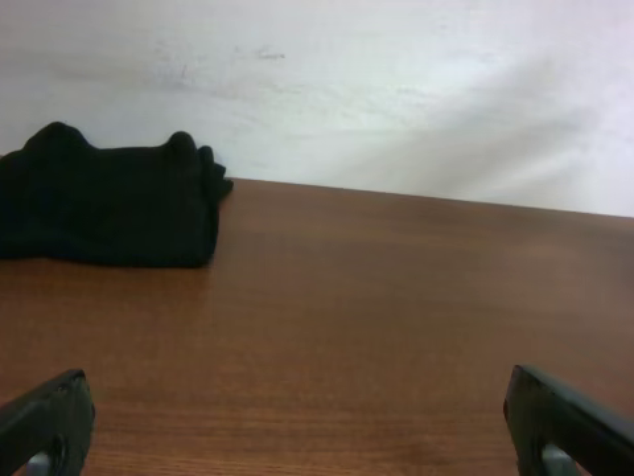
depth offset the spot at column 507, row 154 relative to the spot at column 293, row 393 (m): 0.317
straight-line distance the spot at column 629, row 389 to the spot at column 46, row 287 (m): 0.500
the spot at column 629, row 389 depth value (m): 0.354
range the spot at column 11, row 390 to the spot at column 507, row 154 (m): 0.630
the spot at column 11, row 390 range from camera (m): 0.275
